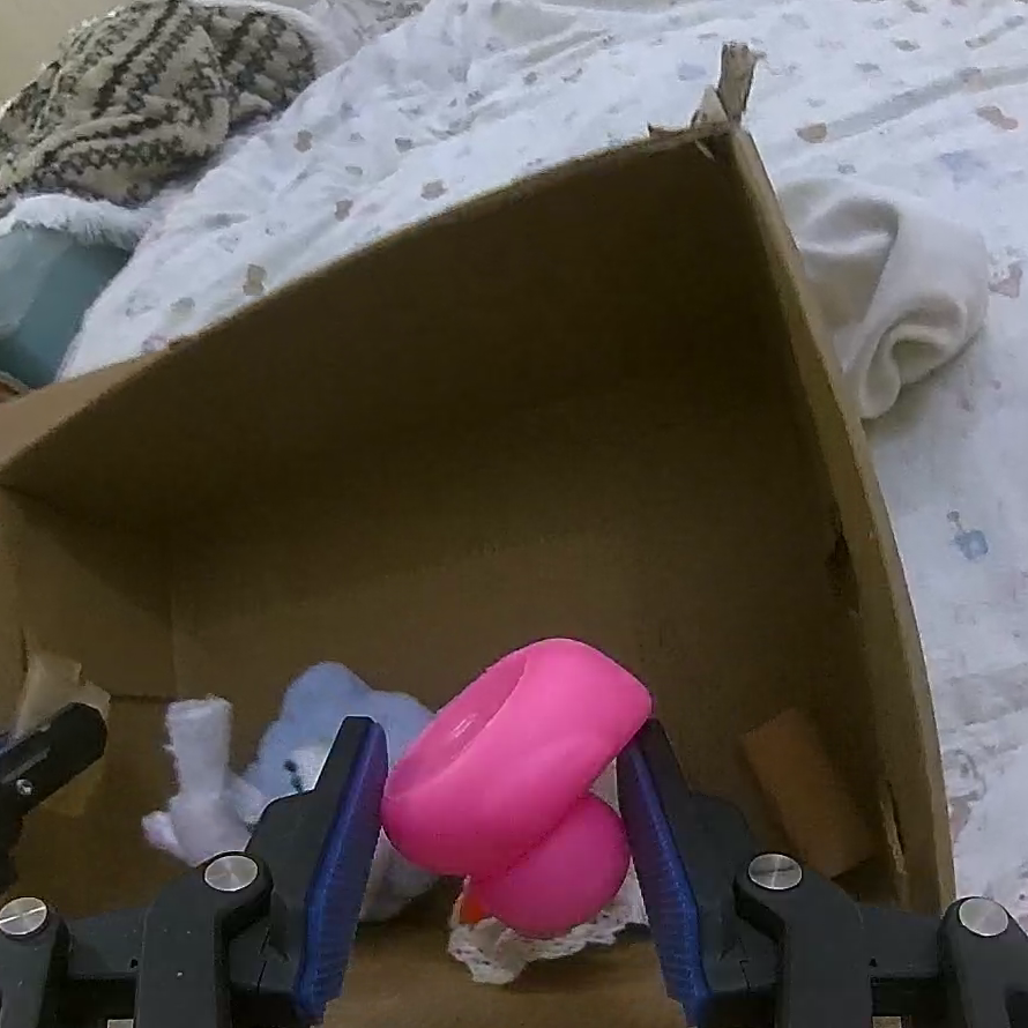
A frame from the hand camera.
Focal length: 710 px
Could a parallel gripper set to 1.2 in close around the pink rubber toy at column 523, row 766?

no

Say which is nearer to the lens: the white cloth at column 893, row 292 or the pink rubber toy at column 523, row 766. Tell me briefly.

That would be the pink rubber toy.

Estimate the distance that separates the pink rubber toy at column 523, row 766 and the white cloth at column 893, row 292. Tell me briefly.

~7.8 in

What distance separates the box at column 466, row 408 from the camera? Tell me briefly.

The box at column 466, row 408 sits about 9.5 in away.

